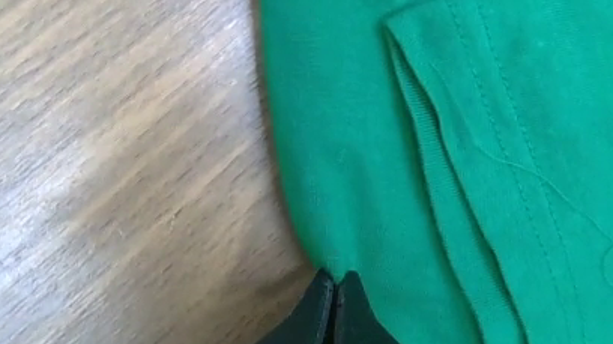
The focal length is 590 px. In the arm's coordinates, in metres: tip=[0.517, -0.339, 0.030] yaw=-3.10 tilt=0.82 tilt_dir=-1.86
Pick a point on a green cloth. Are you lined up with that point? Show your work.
Green cloth: at (553, 95)
Going straight down, the gripper lands at: (336, 282)
Offset right in the picture ≈ 0.057 m
Offset up in the picture ≈ 0.047 m
Picture right, in the arm's axes = (cos(yaw), sin(yaw)) = (cos(-3.10), sin(-3.10)) = (-0.999, -0.042)
Picture up, in the arm's axes = (-sin(yaw), cos(yaw)) = (0.042, -0.999)
Move = offset right × picture right + offset up × picture up = 0.057 × (-0.999, -0.042) + 0.047 × (0.042, -0.999) = (-0.055, -0.049) m
Goal = tip + move = (0.517, -0.339) + (-0.055, -0.049) = (0.462, -0.388) m
Length of the move = √((-0.055)² + (-0.049)²) = 0.074 m
Lined up (within 0.02 m)? 0.074 ≥ 0.02, so no
